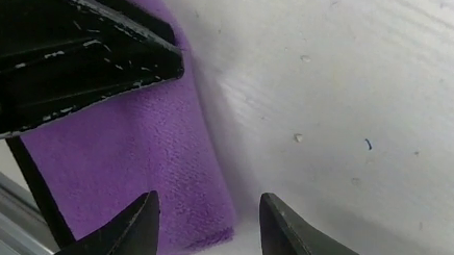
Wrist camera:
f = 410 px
**Question:** Say the depth of the purple towel at (140, 142). Measure in inches.
**Answer:** 7.9

**Question:** Would the tool's pointing direction hit within 0.9 inches of the purple towel at (140, 142)? Answer yes or no.
**Answer:** no

